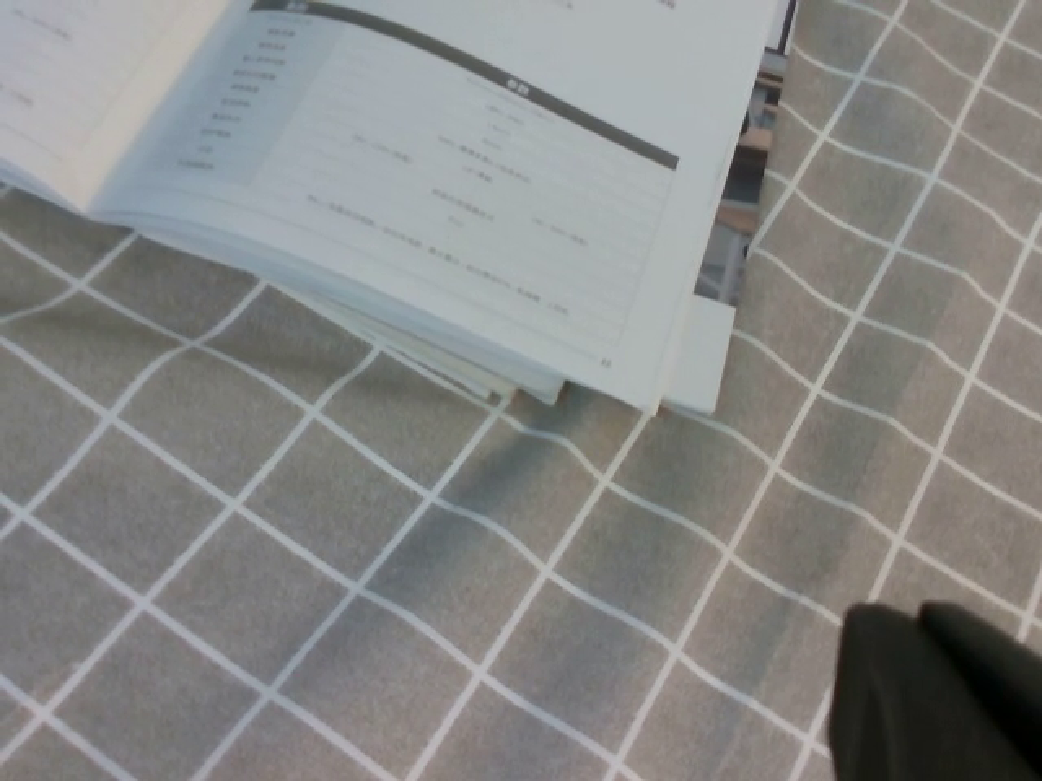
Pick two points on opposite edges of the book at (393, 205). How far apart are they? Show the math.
Physical size ≈ 23.4 cm
Edge pixels: (61, 205), (717, 205)
Size in the image = 717 − 61 = 656 px
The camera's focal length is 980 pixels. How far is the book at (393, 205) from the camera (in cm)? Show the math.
Distance from the camera = focal length × physical size ÷ size in the image = 980 × 23.4 ÷ 656 = 35.0 cm
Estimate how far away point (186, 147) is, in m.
0.343
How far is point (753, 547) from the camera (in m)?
0.327
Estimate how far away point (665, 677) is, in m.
0.301
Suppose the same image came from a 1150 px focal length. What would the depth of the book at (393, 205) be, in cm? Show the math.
Distance from the camera = focal length × physical size ÷ size in the image = 1150 × 23.4 ÷ 656 = 41.0 cm
